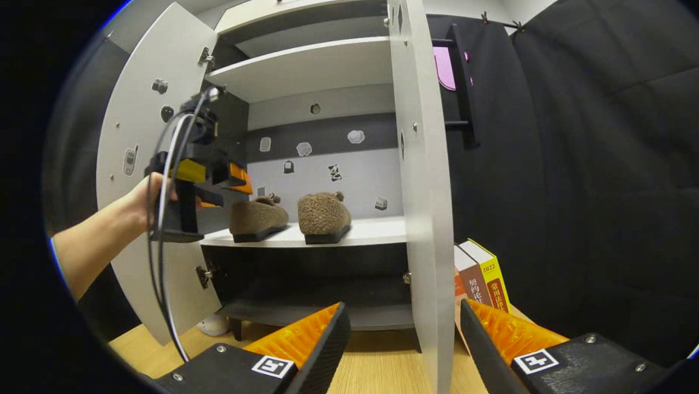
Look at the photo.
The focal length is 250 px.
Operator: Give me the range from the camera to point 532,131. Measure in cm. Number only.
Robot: 71.7
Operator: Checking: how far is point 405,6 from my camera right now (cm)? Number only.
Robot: 16.7
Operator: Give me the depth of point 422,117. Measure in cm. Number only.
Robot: 16.7
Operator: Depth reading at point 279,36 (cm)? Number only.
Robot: 54.7
